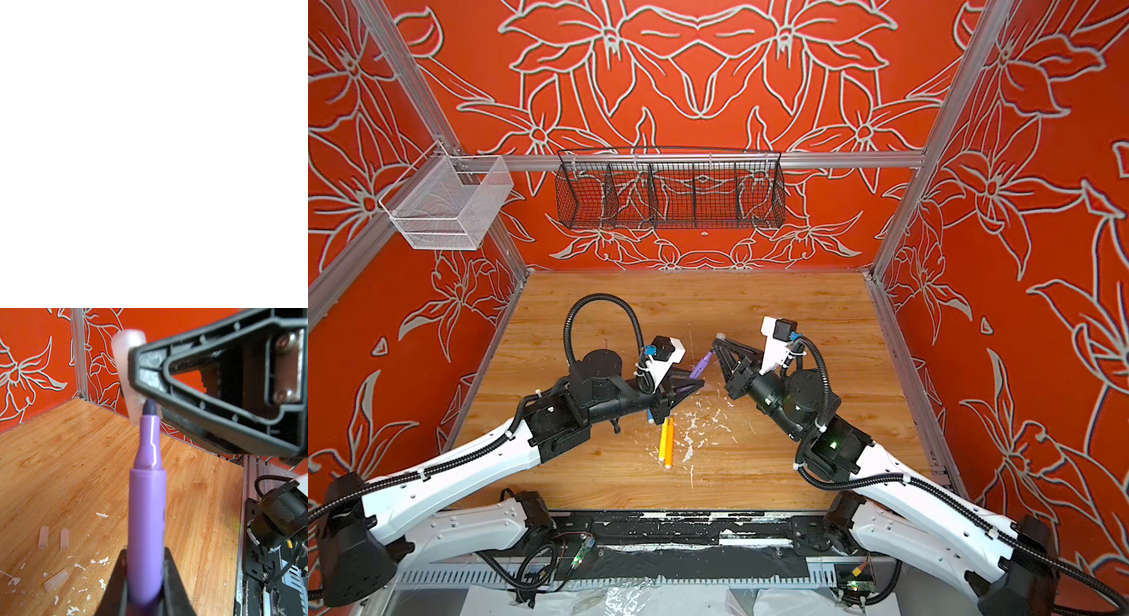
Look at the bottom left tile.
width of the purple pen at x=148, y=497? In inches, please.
0.5 in
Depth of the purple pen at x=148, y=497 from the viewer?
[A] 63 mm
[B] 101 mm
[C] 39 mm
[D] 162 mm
[A] 63 mm
